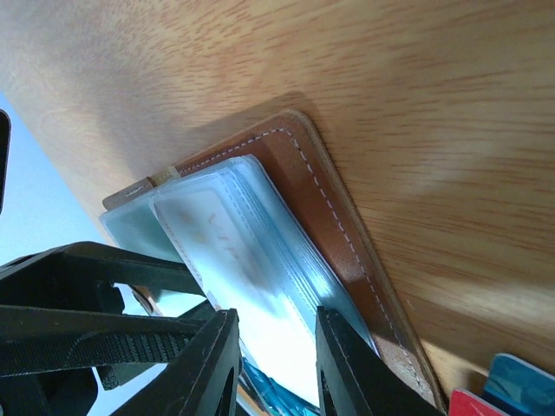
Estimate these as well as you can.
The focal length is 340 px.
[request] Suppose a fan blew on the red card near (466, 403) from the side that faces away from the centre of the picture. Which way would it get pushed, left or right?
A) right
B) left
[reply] B)
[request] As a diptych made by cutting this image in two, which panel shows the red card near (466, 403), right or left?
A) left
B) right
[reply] B)
